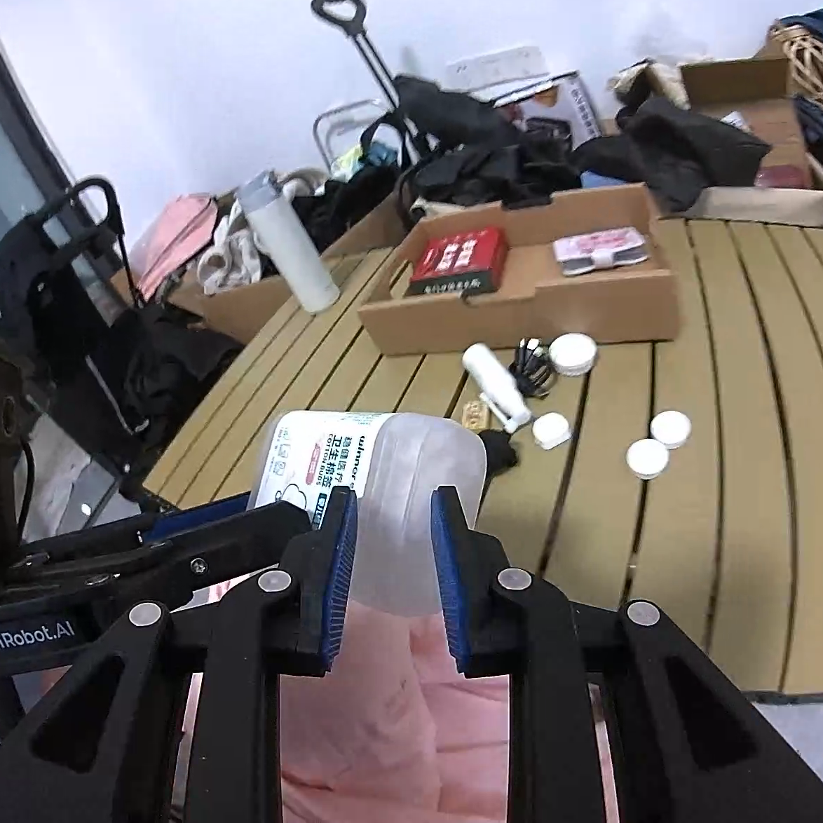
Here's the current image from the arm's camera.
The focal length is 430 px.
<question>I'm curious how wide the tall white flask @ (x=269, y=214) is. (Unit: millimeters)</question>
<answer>It measures about 61 mm.</answer>
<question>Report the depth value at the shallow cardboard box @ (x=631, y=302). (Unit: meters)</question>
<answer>Close to 0.320 m.</answer>
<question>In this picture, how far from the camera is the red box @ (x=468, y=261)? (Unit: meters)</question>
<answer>0.496 m.</answer>
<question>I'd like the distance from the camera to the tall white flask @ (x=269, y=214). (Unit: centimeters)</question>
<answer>Looks like 54.1 cm.</answer>
